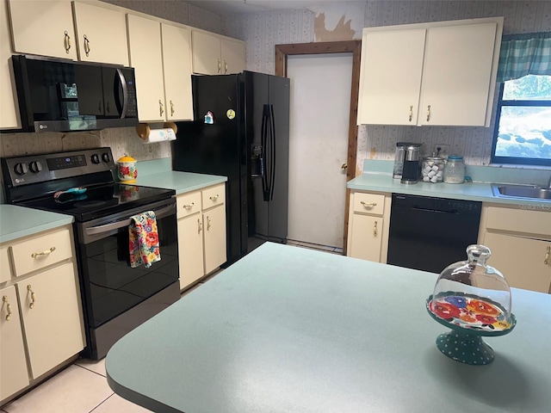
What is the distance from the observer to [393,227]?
298cm

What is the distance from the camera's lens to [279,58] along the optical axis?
382 centimetres

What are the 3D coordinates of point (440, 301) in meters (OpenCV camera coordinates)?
(0.43, 0.25, 0.98)

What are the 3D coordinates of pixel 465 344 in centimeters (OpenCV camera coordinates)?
(45, 33, 90)

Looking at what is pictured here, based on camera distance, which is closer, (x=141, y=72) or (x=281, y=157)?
(x=141, y=72)

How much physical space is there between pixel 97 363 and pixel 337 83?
3066mm

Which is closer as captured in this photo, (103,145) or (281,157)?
(103,145)

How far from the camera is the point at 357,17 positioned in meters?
3.42

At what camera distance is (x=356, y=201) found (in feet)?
10.1

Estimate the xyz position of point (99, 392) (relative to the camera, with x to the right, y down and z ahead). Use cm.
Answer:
(-96, 101, 205)

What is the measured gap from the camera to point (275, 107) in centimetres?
359

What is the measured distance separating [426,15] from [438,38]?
1.59 ft

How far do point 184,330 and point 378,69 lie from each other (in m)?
2.71

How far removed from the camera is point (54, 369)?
2.17 m

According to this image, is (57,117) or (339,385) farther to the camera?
(57,117)

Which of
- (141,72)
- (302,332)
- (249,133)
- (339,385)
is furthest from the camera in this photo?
(249,133)

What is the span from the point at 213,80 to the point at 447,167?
210cm

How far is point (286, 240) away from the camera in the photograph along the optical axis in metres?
4.25

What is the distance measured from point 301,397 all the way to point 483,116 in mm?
2745

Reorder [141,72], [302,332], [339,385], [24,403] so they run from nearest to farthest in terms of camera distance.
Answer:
[339,385], [302,332], [24,403], [141,72]

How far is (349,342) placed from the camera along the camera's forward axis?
96 centimetres

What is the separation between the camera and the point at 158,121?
2965mm

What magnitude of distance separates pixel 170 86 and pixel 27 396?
2.26m
